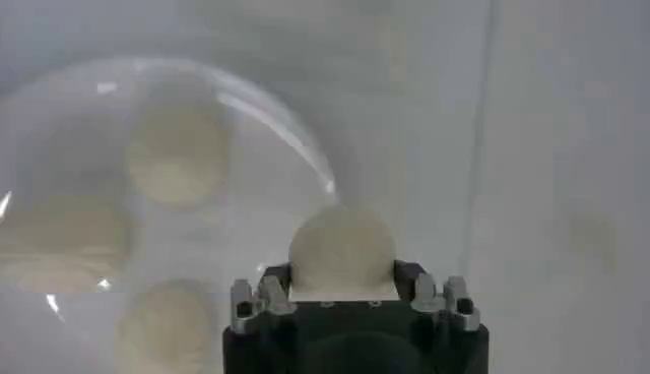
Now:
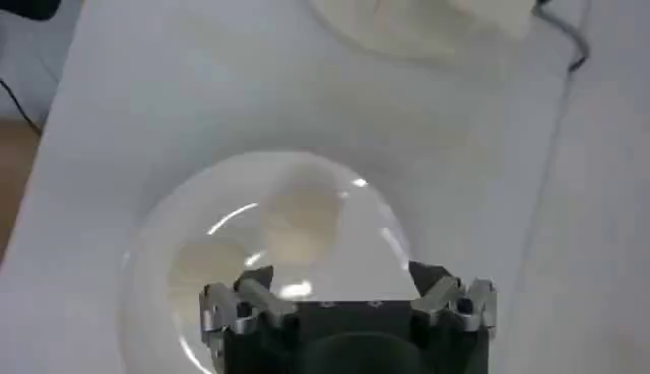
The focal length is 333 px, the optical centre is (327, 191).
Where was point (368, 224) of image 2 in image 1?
[273, 134]
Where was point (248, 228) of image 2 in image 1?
[111, 163]
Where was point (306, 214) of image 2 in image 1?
[188, 135]
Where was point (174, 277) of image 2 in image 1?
[17, 244]
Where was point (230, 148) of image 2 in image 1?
[58, 61]
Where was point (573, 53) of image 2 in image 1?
out of view
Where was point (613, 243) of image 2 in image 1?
[580, 122]
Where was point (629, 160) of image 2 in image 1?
[586, 22]
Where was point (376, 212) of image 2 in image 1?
[280, 118]
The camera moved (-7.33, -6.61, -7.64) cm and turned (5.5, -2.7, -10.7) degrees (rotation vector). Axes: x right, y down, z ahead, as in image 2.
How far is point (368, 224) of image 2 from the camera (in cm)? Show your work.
Same point in image 1: (273, 134)
Lens distortion: small
Corrected for the turn = (273, 134) rotated by (-5.5, 2.7, 10.7) degrees = (298, 159)
Parallax in x = 298 − 368 = -70 px
Pixels from centre = 298 − 327 = -29 px
Depth = (focal length × move right − pixels from centre × move ahead) ÷ parallax = (333 × (-7.33) − (-29) × (-7.64)) ÷ (-70) = (-2440.89 − 221.56) ÷ (-70) = -2662.45 ÷ (-70) = 38.0 cm
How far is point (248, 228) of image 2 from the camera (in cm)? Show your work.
Same point in image 1: (111, 163)
Lens distortion: small
Corrected for the turn = (111, 163) rotated by (-5.5, 2.7, 10.7) degrees = (140, 158)
Parallax in x = 140 − 248 = -108 px
Pixels from centre = 140 − 327 = -187 px
Depth = (focal length × move right − pixels from centre × move ahead) ÷ parallax = (333 × (-7.33) − (-187) × (-7.64)) ÷ (-108) = (-2440.89 − 1428.68) ÷ (-108) = -3869.57 ÷ (-108) = 35.8 cm
